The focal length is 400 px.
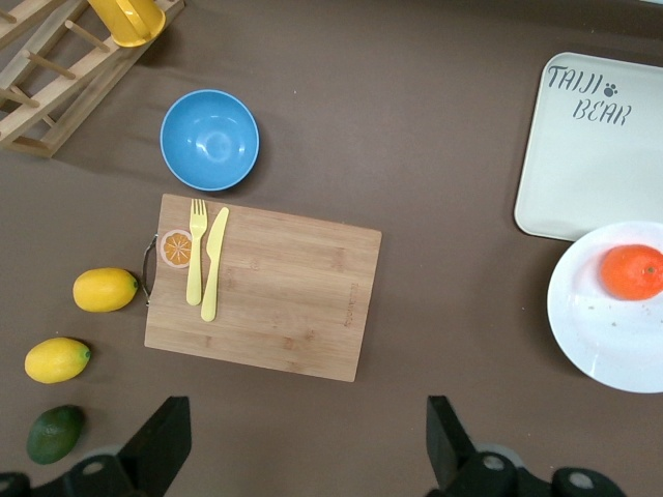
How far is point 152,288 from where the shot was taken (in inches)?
23.92

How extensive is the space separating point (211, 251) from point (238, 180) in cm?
11.7

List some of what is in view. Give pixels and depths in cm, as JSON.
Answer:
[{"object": "plate", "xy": [607, 337], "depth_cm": 61.1}]

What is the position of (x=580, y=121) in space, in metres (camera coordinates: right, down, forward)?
(0.365, -0.195, 0.591)

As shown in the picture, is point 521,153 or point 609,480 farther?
point 521,153

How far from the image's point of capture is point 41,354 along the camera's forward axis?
57.6cm

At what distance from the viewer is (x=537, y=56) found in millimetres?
586

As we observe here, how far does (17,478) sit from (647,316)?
0.751 m

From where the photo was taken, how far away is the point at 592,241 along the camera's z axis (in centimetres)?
57.7

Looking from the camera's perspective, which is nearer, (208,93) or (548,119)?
(208,93)

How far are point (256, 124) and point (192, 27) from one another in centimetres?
19.2

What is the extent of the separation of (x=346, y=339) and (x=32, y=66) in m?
0.608

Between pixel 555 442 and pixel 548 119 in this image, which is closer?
pixel 548 119

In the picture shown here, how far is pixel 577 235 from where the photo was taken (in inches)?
23.95

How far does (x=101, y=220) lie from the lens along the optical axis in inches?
23.97

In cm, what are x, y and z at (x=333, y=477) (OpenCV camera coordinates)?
(-0.3, 36.6, 64.7)

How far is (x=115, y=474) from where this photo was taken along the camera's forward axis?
0.332 ft

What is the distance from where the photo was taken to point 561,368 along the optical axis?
63.0 centimetres
